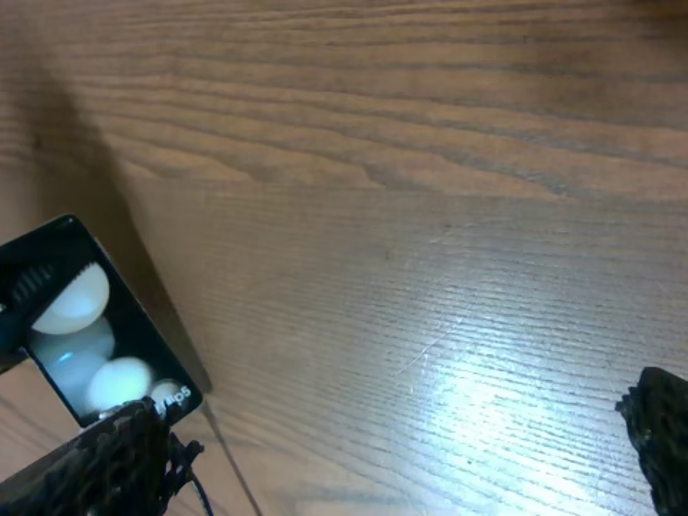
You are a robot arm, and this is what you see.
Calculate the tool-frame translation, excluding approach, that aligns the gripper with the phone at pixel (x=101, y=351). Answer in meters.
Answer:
left 0.188 meters; down 0.115 meters
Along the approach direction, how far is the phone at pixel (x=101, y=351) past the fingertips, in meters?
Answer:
~0.181 meters
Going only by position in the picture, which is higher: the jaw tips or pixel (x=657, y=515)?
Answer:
the jaw tips
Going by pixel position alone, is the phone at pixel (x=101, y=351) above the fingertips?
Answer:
yes
